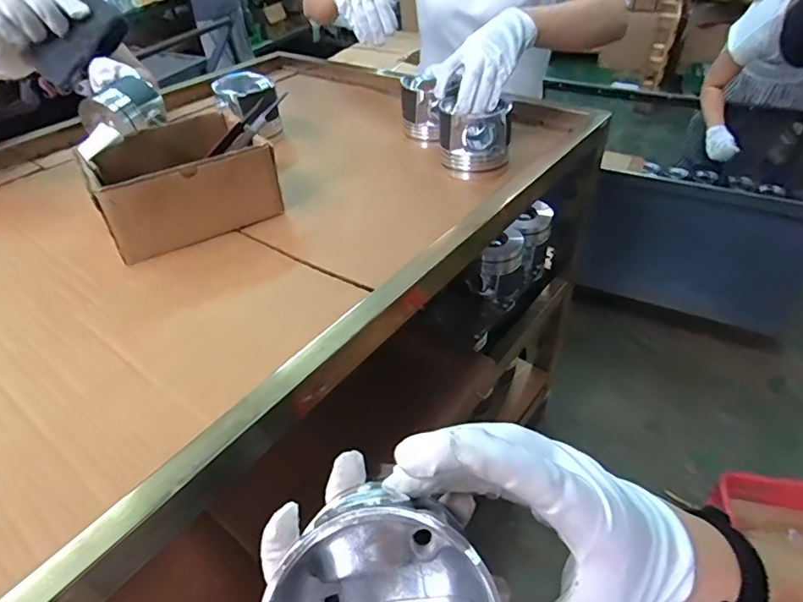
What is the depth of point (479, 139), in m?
0.651
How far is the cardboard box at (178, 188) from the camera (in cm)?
63.3
